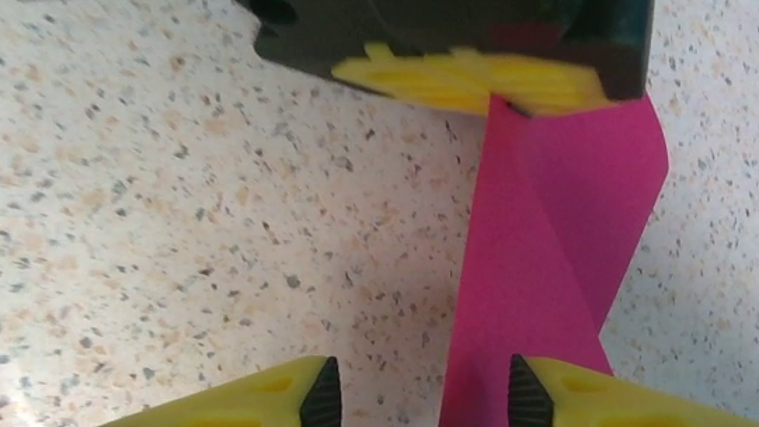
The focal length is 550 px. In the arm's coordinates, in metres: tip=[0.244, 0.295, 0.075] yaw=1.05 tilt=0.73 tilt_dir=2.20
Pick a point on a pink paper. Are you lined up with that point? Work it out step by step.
Pink paper: at (566, 191)
Going straight down, the gripper lands at: (344, 346)
Gap right in the image: about 0.064 m
Gap up in the image: about 0.045 m
Image right, in the arm's axes = (cos(yaw), sin(yaw)) = (cos(1.05), sin(1.05)) = (0.498, 0.867)
Image up, in the arm's axes = (-sin(yaw), cos(yaw)) = (-0.867, 0.498)
Move = gap right * image right + gap up * image up = 0.064 * (0.498, 0.867) + 0.045 * (-0.867, 0.498) = (-0.007, 0.078) m
Target = tip + move = (0.244, 0.295) + (-0.007, 0.078) = (0.237, 0.373) m
Length of the move = sqrt((-0.007)^2 + 0.078^2) = 0.078 m
Lined up (within 0.02 m)? 0.078 >= 0.02, so no
